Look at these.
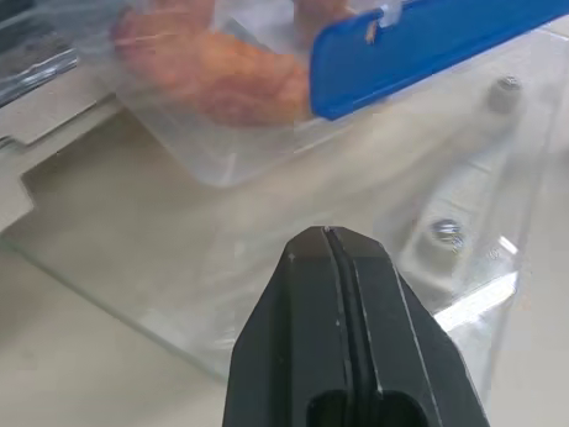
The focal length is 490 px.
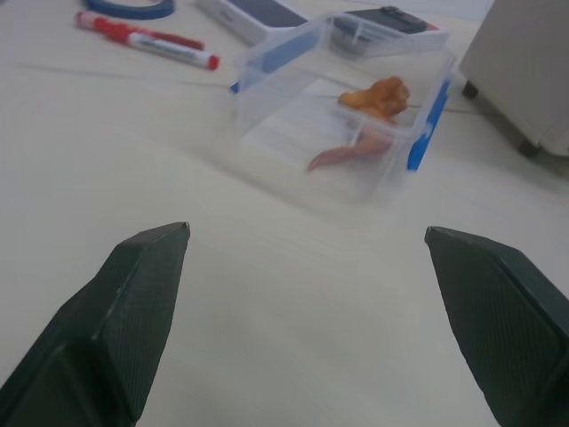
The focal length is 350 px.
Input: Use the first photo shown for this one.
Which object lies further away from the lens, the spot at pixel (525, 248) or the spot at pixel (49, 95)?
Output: spot at pixel (525, 248)
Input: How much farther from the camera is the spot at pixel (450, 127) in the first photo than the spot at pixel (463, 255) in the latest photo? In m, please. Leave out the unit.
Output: 0.138
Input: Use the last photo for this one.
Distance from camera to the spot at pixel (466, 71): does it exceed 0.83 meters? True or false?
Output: false
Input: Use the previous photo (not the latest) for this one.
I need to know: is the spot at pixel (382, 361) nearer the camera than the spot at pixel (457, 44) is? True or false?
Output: true
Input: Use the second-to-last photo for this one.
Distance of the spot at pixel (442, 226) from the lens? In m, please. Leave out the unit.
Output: 0.175
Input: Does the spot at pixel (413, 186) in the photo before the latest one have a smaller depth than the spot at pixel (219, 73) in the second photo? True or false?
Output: true
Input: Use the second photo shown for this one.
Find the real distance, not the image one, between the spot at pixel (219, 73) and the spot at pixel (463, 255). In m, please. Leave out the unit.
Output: 0.279
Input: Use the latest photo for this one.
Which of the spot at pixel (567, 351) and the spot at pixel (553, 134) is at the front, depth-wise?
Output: spot at pixel (567, 351)
